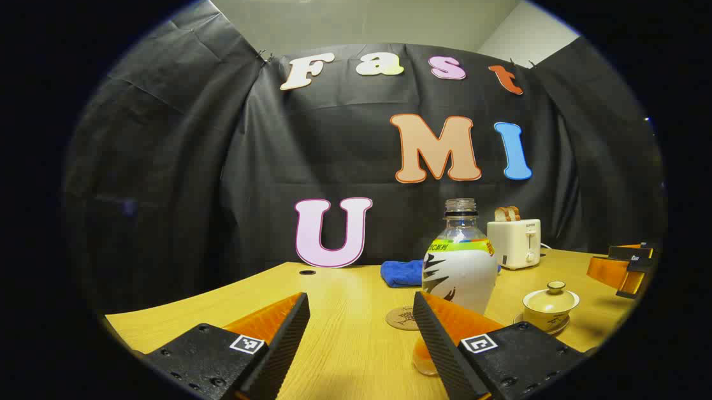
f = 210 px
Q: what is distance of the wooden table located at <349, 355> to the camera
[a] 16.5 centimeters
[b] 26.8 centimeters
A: a
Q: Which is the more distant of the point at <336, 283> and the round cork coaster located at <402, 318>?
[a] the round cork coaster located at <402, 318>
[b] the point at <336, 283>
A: b
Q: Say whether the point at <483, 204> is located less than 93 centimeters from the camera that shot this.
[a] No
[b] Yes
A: b
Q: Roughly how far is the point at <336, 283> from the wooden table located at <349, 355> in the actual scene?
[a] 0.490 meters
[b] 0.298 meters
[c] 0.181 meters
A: b
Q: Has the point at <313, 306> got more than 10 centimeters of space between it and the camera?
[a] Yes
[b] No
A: a
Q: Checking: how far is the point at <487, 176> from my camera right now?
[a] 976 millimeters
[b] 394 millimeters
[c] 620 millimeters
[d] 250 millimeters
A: c
